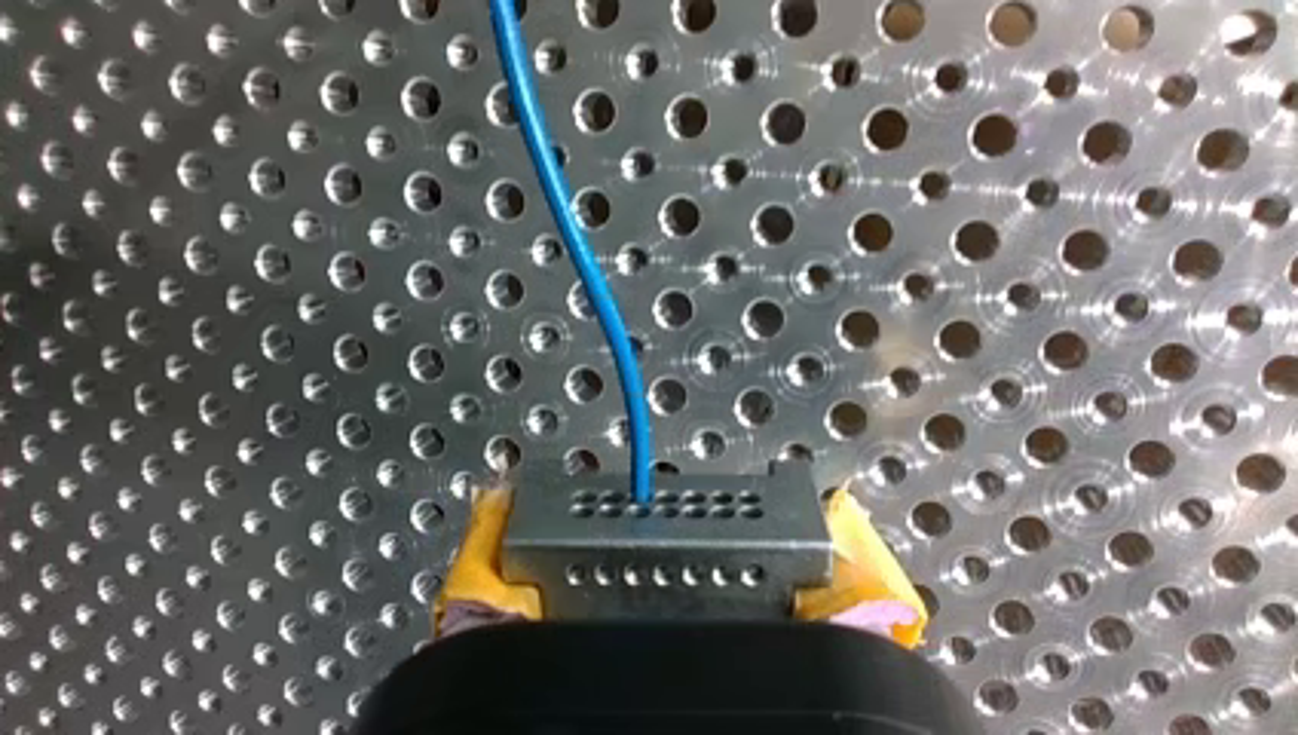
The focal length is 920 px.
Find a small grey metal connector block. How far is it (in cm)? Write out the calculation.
Location: (708, 555)
Endpoints: (506, 540), (831, 540)
Size in pixels = 831 - 506 = 325 px
Real size: about 4.1 cm
Depth = focal length * real size / size in pixels = 920 * 4.1 / 325 = 11.6 cm
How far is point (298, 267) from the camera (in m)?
0.224
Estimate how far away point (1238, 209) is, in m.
0.172
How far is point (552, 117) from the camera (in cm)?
19.9
